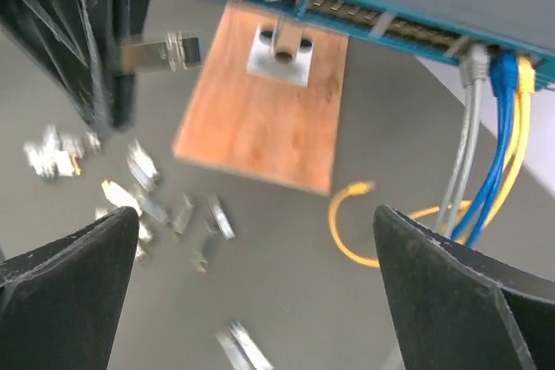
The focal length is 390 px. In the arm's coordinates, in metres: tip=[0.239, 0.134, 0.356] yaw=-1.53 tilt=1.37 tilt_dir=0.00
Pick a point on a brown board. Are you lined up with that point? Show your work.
Brown board: at (249, 125)
Where the gripper would land if lowered vertically: (202, 321)
Gap right in the picture ≈ 0.046 m
Gap up in the picture ≈ 0.265 m
Picture right, in the arm's axes = (cos(yaw), sin(yaw)) = (cos(-1.53), sin(-1.53)) = (0.041, -0.999)
Picture up, in the arm's axes = (-sin(yaw), cos(yaw)) = (0.999, 0.041)
Move = gap right · picture right + gap up · picture up = 0.046 · (0.041, -0.999) + 0.265 · (0.999, 0.041) = (0.267, -0.035) m
Goal = tip + move = (0.239, 0.134) + (0.267, -0.035) = (0.506, 0.099) m
Length of the move = √(0.267² + (-0.035)²) = 0.269 m
Lined up (within 0.02 m)? 0.269 ≥ 0.02, so no
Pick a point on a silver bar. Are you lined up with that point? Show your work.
Silver bar: at (253, 353)
Where the gripper would land if lowered vertically: (202, 321)
Gap right in the picture ≈ 0.059 m
Gap up in the picture ≈ -0.034 m
Picture right, in the arm's axes = (cos(yaw), sin(yaw)) = (cos(-1.53), sin(-1.53)) = (0.041, -0.999)
Picture up, in the arm's axes = (-sin(yaw), cos(yaw)) = (0.999, 0.041)
Move = gap right · picture right + gap up · picture up = 0.059 · (0.041, -0.999) + (-0.034) · (0.999, 0.041) = (-0.032, -0.060) m
Goal = tip + move = (0.239, 0.134) + (-0.032, -0.060) = (0.207, 0.074) m
Length of the move = √((-0.032)² + (-0.060)²) = 0.068 m
Lined up (within 0.02 m)? 0.068 ≥ 0.02, so no
